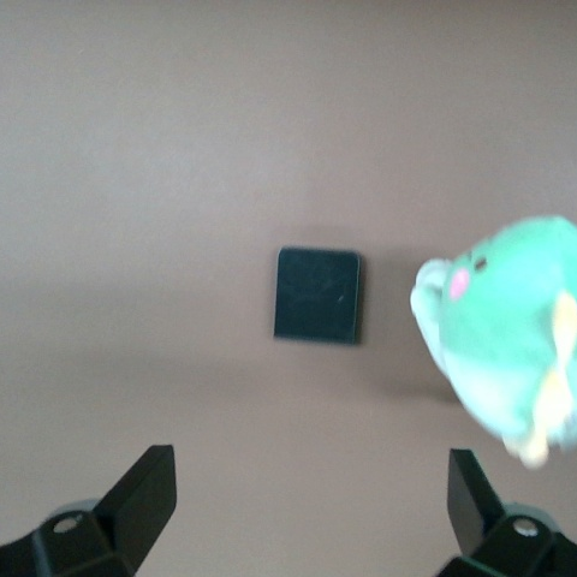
To bring the fingertips to the plush, the gripper must move 99 millimetres to the right, 38 millimetres up and 65 millimetres forward.
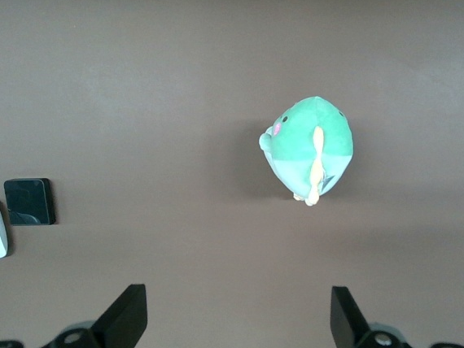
To bring the fingertips to the plush, the gripper must move 63 millimetres to the right, 74 millimetres up and 210 millimetres forward.
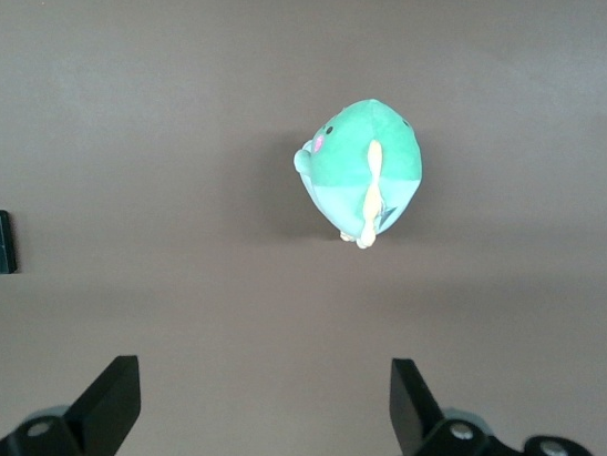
To bring the fingertips to the plush, the gripper must move 65 millimetres to the right, 74 millimetres up and 210 millimetres forward.
